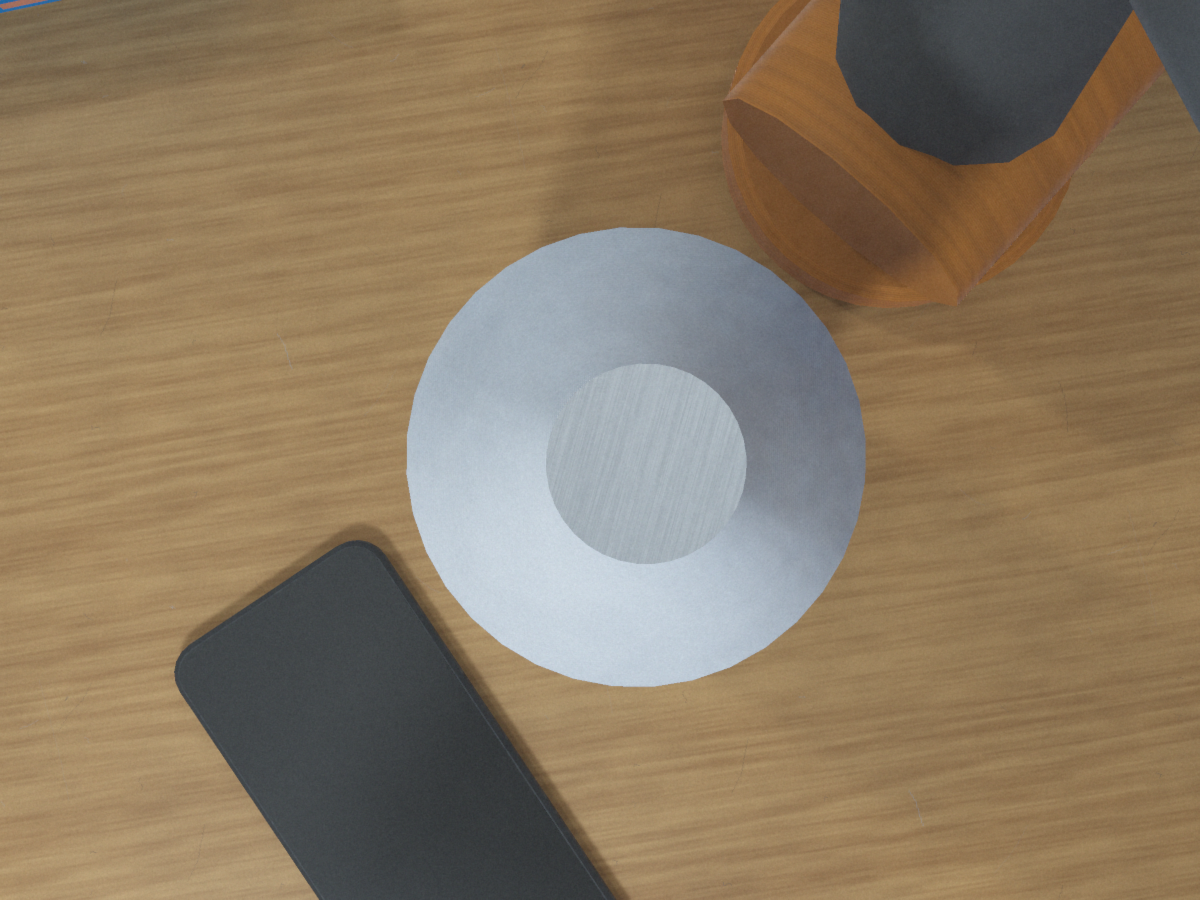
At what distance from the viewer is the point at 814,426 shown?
336 mm

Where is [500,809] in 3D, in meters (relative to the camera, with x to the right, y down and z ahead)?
(-0.031, 0.112, 0.584)

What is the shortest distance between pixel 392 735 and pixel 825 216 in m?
0.210

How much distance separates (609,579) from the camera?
31.5 cm

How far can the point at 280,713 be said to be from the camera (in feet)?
1.915

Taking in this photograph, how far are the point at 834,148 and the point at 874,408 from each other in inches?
6.29

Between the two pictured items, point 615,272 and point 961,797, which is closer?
point 615,272

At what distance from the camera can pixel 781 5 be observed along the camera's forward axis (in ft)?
1.829

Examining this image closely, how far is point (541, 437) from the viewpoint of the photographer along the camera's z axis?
1.010 ft

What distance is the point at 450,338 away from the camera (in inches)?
13.96

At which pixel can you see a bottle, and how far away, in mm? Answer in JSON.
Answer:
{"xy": [636, 457], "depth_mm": 280}

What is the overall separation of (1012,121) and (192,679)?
1.026 feet

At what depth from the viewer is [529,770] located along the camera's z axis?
0.590 m

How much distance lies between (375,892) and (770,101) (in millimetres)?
279

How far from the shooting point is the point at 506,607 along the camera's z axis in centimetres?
34.5

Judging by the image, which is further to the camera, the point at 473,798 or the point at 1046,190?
the point at 473,798

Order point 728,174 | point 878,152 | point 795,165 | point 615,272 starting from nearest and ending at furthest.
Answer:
point 615,272 < point 878,152 < point 795,165 < point 728,174

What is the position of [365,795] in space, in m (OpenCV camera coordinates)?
(-0.073, 0.108, 0.584)
